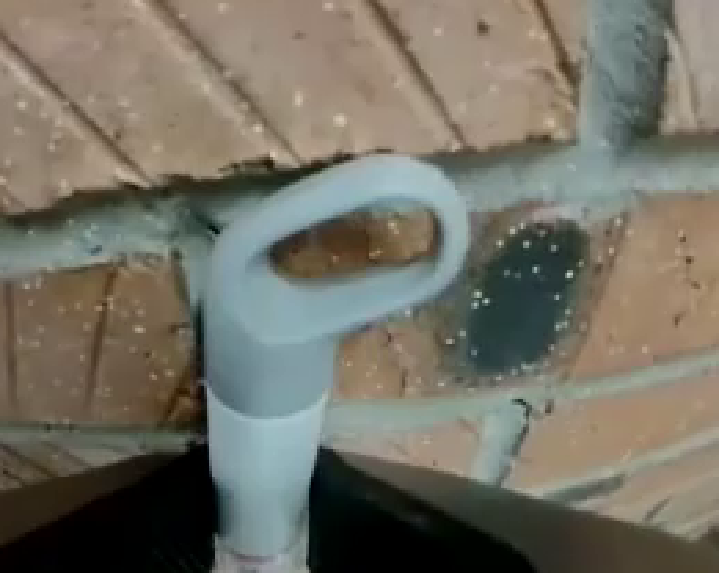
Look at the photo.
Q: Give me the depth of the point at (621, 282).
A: 8.3 cm
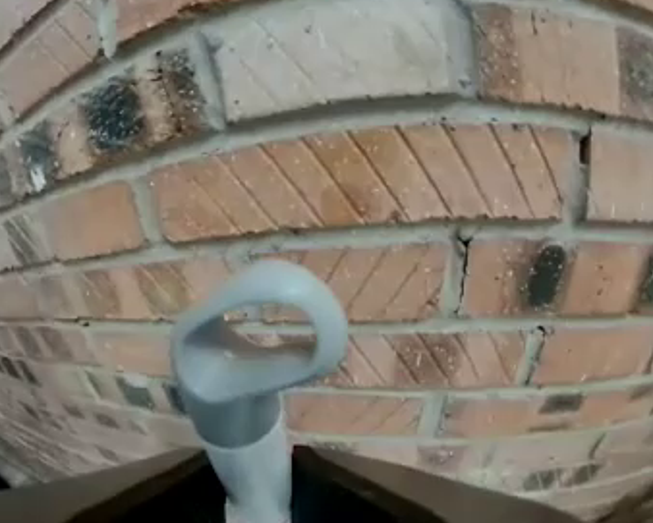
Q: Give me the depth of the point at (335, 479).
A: 6.8 cm
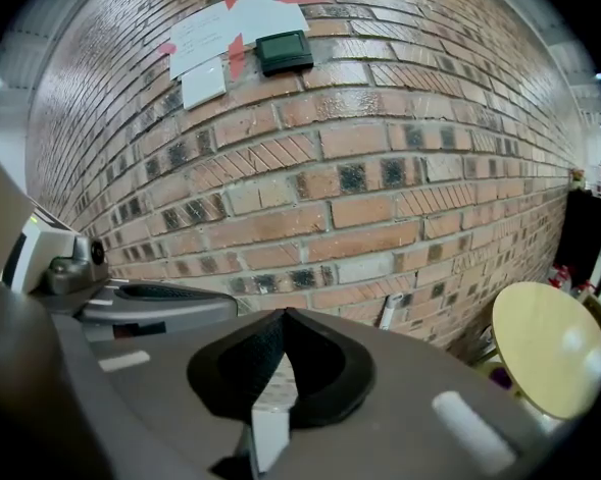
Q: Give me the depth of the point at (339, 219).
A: 26.8 cm
